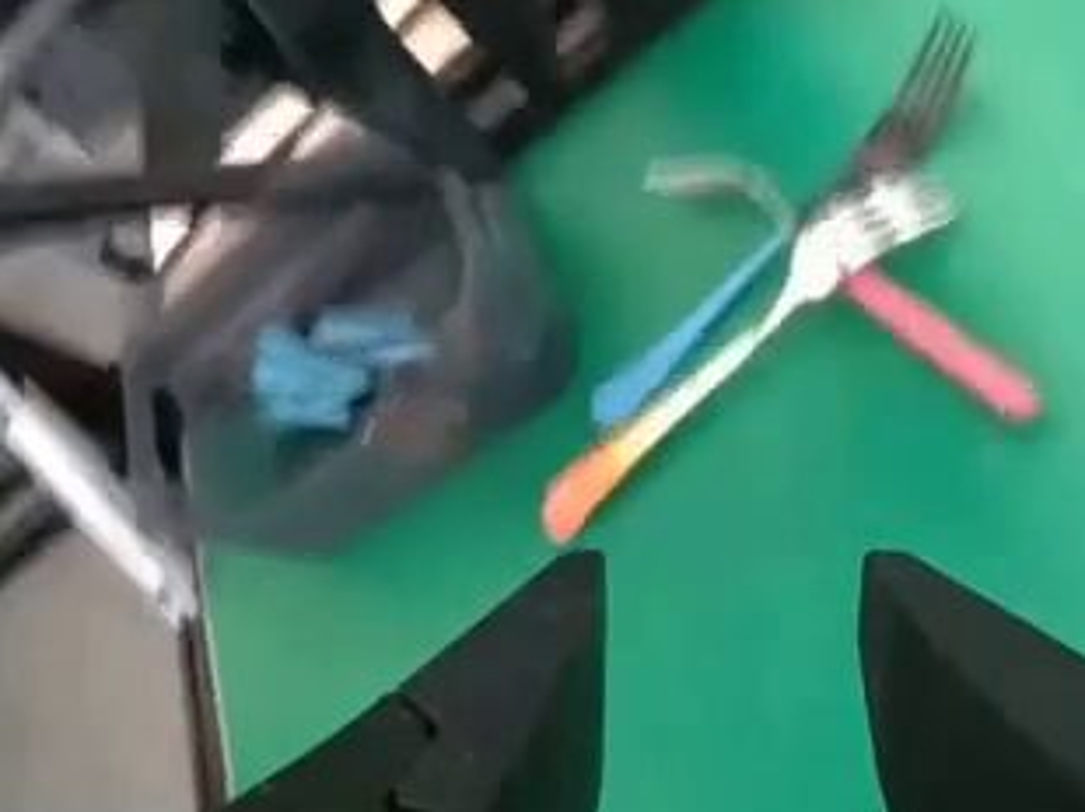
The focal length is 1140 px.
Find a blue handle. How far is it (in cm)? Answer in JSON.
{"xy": [624, 390], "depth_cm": 46.4}
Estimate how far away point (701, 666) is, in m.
0.415
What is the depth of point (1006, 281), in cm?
39.9
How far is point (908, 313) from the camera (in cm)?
40.1
